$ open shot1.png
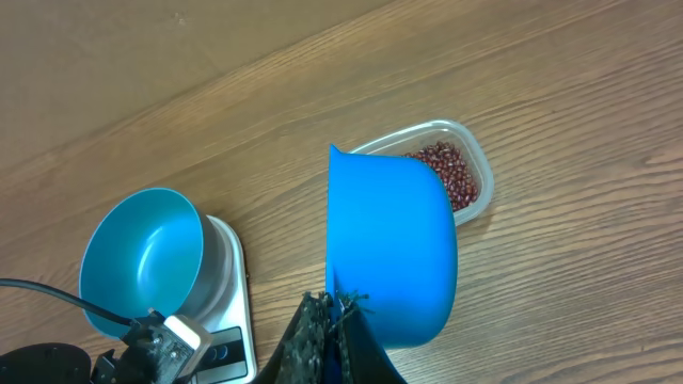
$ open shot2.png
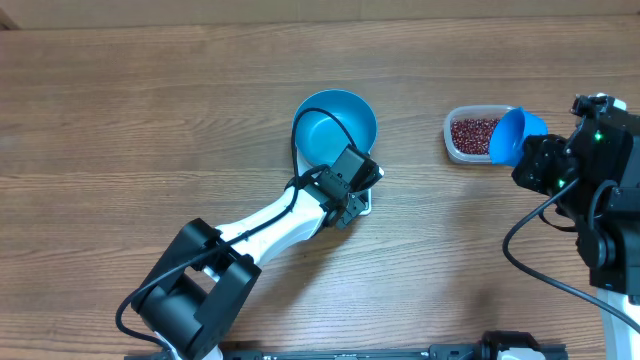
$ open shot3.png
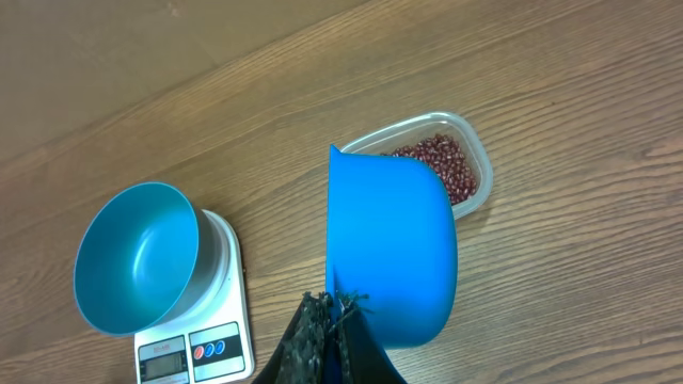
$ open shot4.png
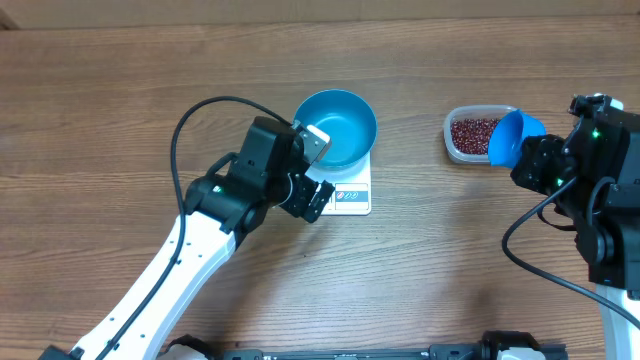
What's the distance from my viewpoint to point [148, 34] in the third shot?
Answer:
The depth is 52.0 centimetres.
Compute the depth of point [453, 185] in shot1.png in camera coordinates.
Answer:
Maybe 37.7 centimetres.
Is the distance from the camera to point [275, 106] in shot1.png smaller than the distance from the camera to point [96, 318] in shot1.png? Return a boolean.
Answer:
false
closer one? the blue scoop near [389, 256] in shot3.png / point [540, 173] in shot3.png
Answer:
The blue scoop near [389, 256] in shot3.png, it seems.
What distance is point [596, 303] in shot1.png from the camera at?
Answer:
Point [596, 303] in shot1.png sits about 33.6 centimetres away.
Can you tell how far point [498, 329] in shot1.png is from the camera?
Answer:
Maybe 35.2 centimetres.
